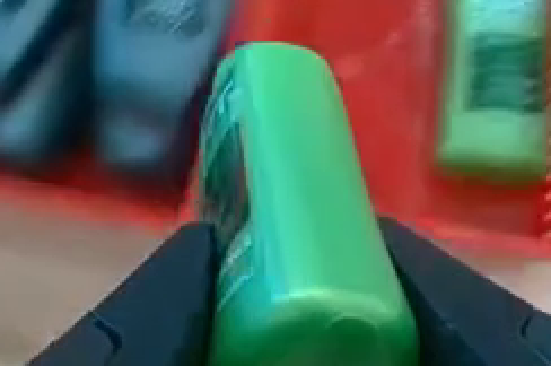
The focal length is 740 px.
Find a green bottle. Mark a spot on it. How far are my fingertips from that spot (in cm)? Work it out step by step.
Where the fingertips would meet: at (303, 265), depth ≈ 10.9 cm
Green bottle: at (312, 335), depth ≈ 7.6 cm
Ahead = object depth - fingertip depth = 7.6 - 10.9 = -3.3 cm
Right of the fingertips ≈ -0.2 cm
Down from the fingertips ≈ 0.2 cm
Straight-line distance = √(ahead² + right² + down²) = √((-3.3)² + (-0.2)² + 0.2²) = 3.3 cm
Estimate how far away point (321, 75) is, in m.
0.121
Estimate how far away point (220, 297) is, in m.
0.085
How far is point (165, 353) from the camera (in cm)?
6.7
